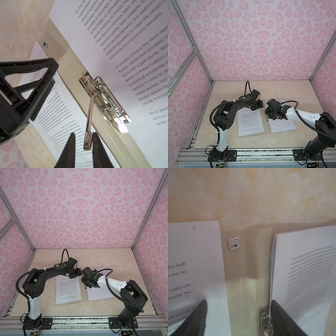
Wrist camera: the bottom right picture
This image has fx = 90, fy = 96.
[request] How far should the hand move laterally to line up with the folder at (248,255) in cm?
[reply] right: 1.3 centimetres
[request] How far must you still advance to be level with the folder at (248,255) in cm?
[reply] ~3.2 centimetres
[request] Work out whether, in its camera frame, the gripper shifts up or down to point straight at the folder at (248,255).
[reply] up
